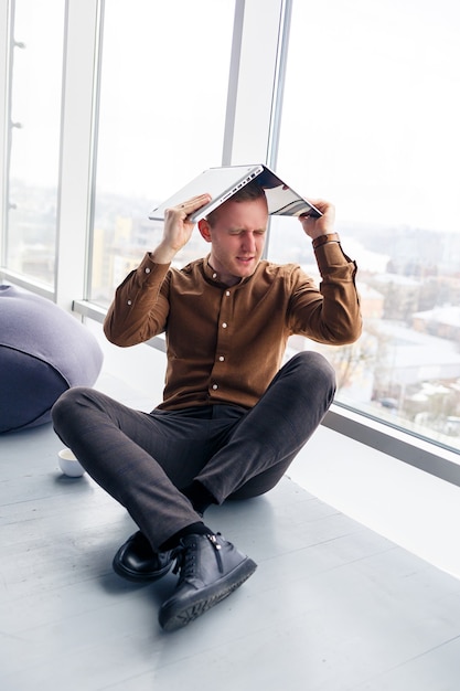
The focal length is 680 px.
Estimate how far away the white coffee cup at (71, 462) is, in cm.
189.8
